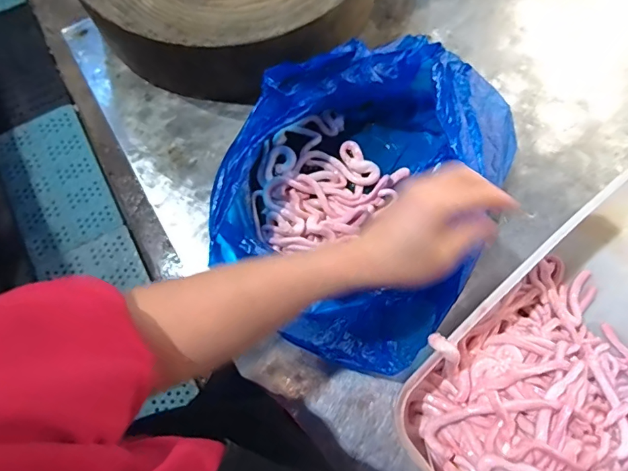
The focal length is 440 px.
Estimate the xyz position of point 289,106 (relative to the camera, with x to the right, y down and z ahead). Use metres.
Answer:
(-0.027, -0.141, 0.484)

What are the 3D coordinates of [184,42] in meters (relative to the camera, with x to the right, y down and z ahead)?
(-0.143, -0.212, 0.487)

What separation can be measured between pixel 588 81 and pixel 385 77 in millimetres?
284

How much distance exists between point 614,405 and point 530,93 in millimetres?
380

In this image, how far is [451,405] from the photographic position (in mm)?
395

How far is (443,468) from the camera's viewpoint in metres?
0.394

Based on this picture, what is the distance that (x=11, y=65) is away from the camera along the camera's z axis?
59.35 inches

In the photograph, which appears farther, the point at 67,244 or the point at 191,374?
the point at 67,244

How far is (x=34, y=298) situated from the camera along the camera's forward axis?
0.255m

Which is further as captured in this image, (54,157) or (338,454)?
(54,157)

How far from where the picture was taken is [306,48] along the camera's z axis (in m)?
0.522

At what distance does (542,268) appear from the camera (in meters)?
0.498

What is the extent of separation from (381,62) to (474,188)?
23.6 cm

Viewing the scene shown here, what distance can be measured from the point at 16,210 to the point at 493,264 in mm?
1409

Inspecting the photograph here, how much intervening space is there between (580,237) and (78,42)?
0.709 metres

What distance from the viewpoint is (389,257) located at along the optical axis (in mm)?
331

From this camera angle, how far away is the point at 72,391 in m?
0.217

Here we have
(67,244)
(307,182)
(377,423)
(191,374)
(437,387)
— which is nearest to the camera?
(191,374)

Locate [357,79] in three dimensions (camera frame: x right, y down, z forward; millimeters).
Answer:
(50, -176, 499)

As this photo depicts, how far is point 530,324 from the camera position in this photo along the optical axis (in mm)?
458

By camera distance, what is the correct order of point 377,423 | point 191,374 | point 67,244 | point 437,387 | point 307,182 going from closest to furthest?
point 191,374
point 437,387
point 377,423
point 307,182
point 67,244

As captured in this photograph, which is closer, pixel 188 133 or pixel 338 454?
pixel 338 454

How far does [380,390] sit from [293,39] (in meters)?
0.405
